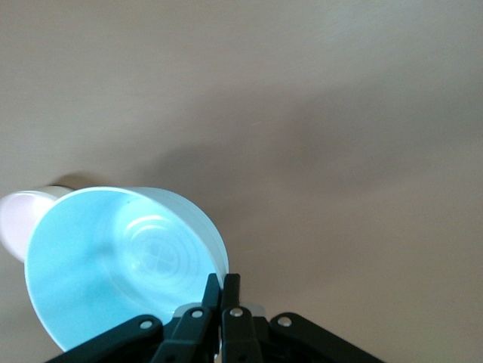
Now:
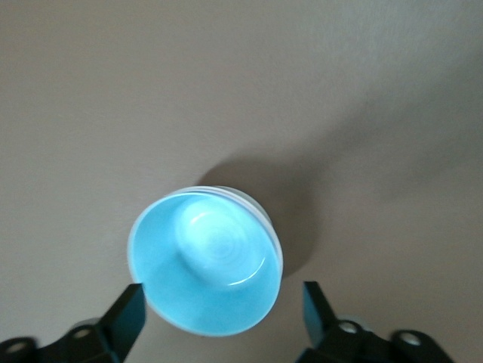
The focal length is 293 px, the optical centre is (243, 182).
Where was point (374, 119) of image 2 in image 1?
[156, 177]
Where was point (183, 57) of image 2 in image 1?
[50, 99]
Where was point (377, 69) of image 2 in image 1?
[161, 151]
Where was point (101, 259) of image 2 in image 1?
out of view
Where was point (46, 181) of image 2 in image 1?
out of view
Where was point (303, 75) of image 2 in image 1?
[121, 138]
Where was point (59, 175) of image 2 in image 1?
out of view
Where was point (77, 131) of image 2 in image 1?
out of view
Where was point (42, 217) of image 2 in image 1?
out of view
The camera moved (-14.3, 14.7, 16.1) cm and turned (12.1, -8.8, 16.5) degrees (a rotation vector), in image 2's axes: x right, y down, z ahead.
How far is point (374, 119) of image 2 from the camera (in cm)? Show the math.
Match in image 1: (156, 177)
Lens distortion: small
With the camera's turn undone = (156, 177) rotated by (-12.1, 8.8, -16.5) degrees = (212, 257)
Disparity in x = 212 - 374 = -162 px
Pixels from centre = 212 - 243 = -31 px
Depth = (focal length × move right - pixels from centre × move ahead) / disparity = (293 × (-14.3) - (-31) × 16.1) / (-162) = (-4189.9 - (-499.1)) / (-162) = -3690.8 / (-162) = 22.8 cm
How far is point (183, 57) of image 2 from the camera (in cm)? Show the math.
Match in image 1: (50, 99)
Lens distortion: small
With the camera's turn undone = (50, 99) rotated by (-12.1, 8.8, -16.5) degrees = (106, 212)
Disparity in y = 212 - 57 = 155 px
Pixels from centre = 212 - 182 = 30 px
Depth = (focal length × move down - pixels from centre × move ahead) / disparity = (293 × 14.7 - 30 × 16.1) / 155 = (4307.1 - 483) / 155 = 3824.1 / 155 = 24.7 cm
